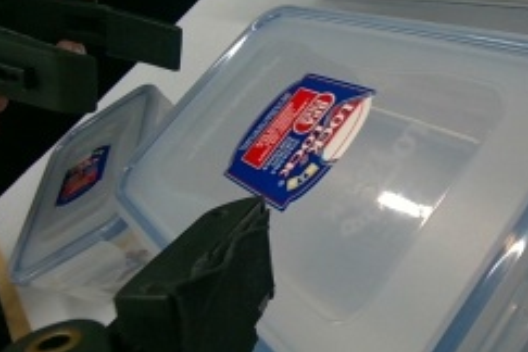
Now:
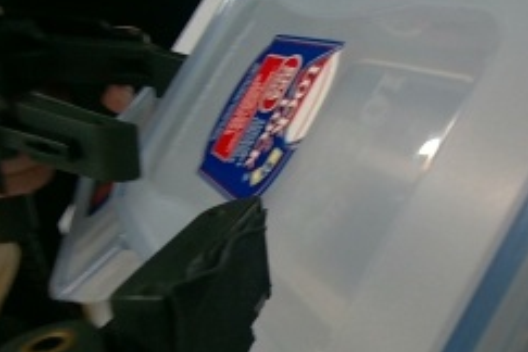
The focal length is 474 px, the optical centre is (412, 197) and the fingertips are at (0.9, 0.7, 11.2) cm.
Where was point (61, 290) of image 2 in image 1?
[22, 275]
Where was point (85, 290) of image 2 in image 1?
[49, 276]
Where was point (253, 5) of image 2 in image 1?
[278, 43]
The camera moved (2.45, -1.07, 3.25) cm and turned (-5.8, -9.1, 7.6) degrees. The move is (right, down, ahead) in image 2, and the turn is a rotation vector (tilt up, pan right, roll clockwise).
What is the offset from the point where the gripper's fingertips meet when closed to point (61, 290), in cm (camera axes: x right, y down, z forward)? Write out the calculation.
In image 1: (22, 275)
Lens distortion: small
Without the rotation = (22, 275) rotated by (5.8, 9.1, -7.6) degrees = (148, 261)
Parallax in x = 148 - 61 = 87 px
Pixels from centre = 148 - 412 = -264 px
Depth = (focal length × move right - pixels from centre × move ahead) / parallax = (474 × 2.45 - (-264) × 3.25) / 87 = (1161.3 - (-858)) / 87 = 2019.3 / 87 = 23.2 cm
Right of the camera = (x - centre x) × depth / focal length = (61 - 412) × 23.2 / 474 = -17.2 cm
Down from the camera = (y - centre y) × depth / focal length = (290 - 197) × 23.2 / 474 = 4.6 cm
Offset = (right, down, depth) - fingertips = (-17.2, 4.6, 23.2) - (0.9, 0.7, 11.2) = (-18.1, 3.9, 12.0) cm
Between the fingers? no
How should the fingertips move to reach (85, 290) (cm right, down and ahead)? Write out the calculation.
In image 1: (49, 276)
Lens distortion: small
Without the rotation = (49, 276) rotated by (5.8, 9.1, -7.6) degrees = (169, 260)
Parallax in x = 169 - 85 = 84 px
Pixels from centre = 169 - 412 = -243 px
Depth = (focal length × move right - pixels from centre × move ahead) / parallax = (474 × 2.45 - (-243) × 3.25) / 84 = (1161.3 - (-789.75)) / 84 = 1951.05 / 84 = 23.2 cm
Right of the camera = (x - centre x) × depth / focal length = (85 - 412) × 23.2 / 474 = -16.0 cm
Down from the camera = (y - centre y) × depth / focal length = (290 - 197) × 23.2 / 474 = 4.6 cm
Offset = (right, down, depth) - fingertips = (-16.0, 4.6, 23.2) - (0.9, 0.7, 11.2) = (-16.9, 3.9, 12.0) cm
Between the fingers? no
